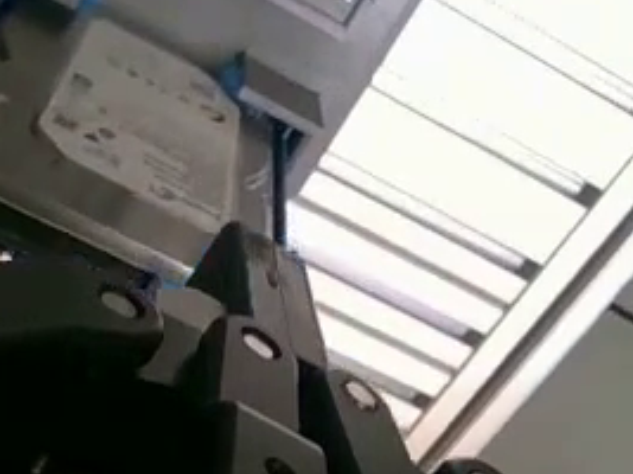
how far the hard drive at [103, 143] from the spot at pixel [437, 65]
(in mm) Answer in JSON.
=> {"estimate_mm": 157}
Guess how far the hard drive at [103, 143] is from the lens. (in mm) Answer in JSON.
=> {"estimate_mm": 256}
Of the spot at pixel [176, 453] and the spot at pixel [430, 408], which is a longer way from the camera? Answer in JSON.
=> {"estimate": "spot at pixel [430, 408]"}
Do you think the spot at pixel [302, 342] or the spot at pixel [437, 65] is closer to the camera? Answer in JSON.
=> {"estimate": "spot at pixel [302, 342]"}
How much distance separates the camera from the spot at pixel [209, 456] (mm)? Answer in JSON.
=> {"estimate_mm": 89}
